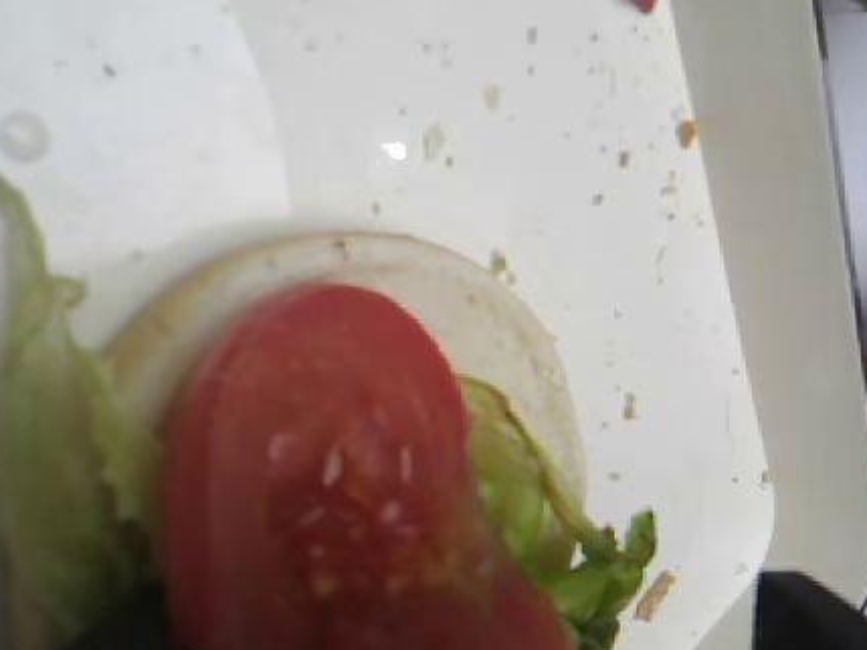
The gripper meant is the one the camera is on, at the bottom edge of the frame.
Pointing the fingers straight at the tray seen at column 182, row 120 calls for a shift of 0.039 meters to the left and 0.059 meters up.
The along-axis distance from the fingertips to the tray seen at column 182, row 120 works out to 0.034 meters.
